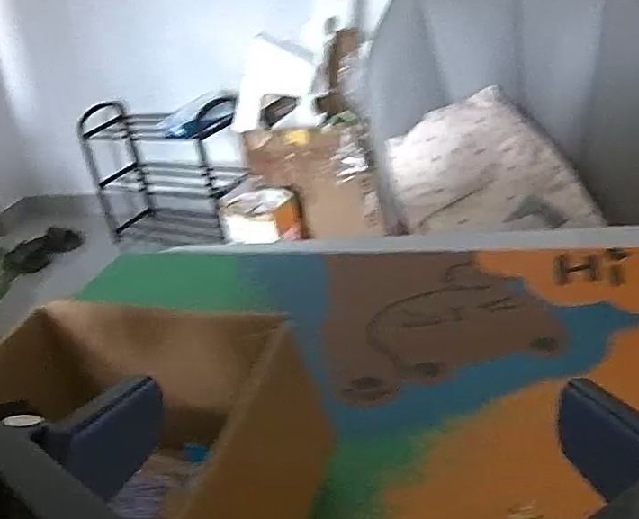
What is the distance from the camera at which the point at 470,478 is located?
32.6 cm

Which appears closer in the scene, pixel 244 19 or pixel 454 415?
pixel 454 415

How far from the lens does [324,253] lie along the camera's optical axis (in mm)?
570

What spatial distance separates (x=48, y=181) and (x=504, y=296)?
8.967ft

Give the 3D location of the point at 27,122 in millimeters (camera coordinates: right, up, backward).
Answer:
(-1280, 579, -2699)

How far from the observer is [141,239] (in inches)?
95.84

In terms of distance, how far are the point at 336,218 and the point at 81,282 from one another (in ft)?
3.128

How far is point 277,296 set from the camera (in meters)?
0.525

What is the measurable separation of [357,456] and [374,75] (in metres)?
0.770

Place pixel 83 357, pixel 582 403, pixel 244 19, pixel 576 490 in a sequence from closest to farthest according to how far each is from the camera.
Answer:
1. pixel 582 403
2. pixel 576 490
3. pixel 83 357
4. pixel 244 19

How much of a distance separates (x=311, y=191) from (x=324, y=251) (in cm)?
137.3

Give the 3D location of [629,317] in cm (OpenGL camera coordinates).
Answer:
(20.0, -4.0, -40.3)

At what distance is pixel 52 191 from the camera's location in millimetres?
2835

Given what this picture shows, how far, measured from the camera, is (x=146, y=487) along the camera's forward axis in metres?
0.286

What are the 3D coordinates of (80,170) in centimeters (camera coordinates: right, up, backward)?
(-101.5, 36.7, -271.1)

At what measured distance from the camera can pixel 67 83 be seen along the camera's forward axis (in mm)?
2499

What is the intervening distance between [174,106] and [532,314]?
2.123 m

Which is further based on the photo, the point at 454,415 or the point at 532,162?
the point at 532,162

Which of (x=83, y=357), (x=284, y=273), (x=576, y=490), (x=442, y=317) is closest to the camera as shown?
(x=576, y=490)

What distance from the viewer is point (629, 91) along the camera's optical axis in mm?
877

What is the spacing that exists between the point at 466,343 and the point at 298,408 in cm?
16.4

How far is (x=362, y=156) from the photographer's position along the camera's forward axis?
1.850 m

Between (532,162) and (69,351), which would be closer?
(69,351)
